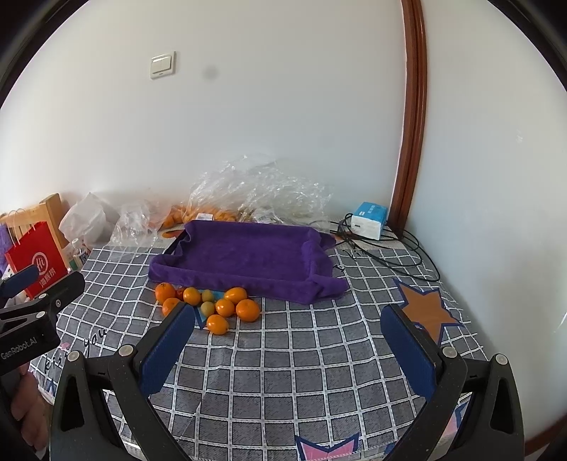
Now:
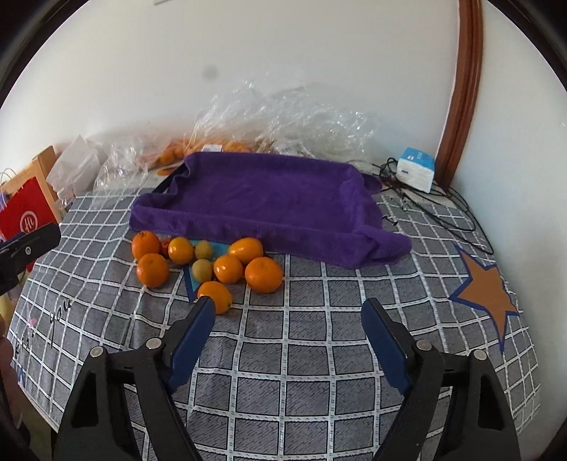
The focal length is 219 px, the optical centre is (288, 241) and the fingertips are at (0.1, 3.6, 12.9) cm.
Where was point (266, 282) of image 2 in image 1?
[249, 315]
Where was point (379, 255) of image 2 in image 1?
[324, 294]
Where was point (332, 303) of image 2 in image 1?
[292, 326]
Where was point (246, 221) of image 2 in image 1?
[233, 276]
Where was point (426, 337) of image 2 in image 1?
[360, 345]
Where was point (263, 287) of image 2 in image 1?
[248, 318]
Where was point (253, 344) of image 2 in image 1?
[243, 351]
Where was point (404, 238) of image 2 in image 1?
[344, 281]
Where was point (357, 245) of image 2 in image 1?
[308, 289]
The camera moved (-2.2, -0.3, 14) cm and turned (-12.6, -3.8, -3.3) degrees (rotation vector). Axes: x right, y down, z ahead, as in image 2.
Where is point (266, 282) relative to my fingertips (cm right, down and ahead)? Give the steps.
Same point in image 1: (249, 315)
Lens distortion: too large to triangulate
Estimated depth ≈ 22.2 cm
Right of the camera = (x − centre x) × depth ÷ focal length = (266 − 288) × 22.2 ÷ 219 = -2.2 cm
Down from the camera = (y − centre y) × depth ÷ focal length = (282 − 241) × 22.2 ÷ 219 = 4.2 cm
Offset = (right, down, depth) − fingertips = (-2.2, 4.2, 22.2) − (0.1, 3.6, 12.9) = (-2.3, 0.6, 9.3) cm
Would the fingertips close on that exact spot? no
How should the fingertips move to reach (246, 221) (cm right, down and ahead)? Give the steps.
Same point in image 1: (233, 276)
Lens distortion: small
Corrected for the turn = (233, 276) rotated by (12.6, 3.8, 3.3) degrees = (248, 225)
Disparity in y = 225 − 221 = 4 px, too small to triangulate
Estimated depth ≈ 25.7 cm
Right of the camera = (x − centre x) × depth ÷ focal length = (246 − 288) × 25.7 ÷ 219 = -4.9 cm
Down from the camera = (y − centre y) × depth ÷ focal length = (221 − 241) × 25.7 ÷ 219 = -2.3 cm
Offset = (right, down, depth) − fingertips = (-4.9, -2.3, 25.7) − (0.1, 3.6, 12.9) = (-5.0, -5.9, 12.8) cm
Would the fingertips close on that exact spot? no
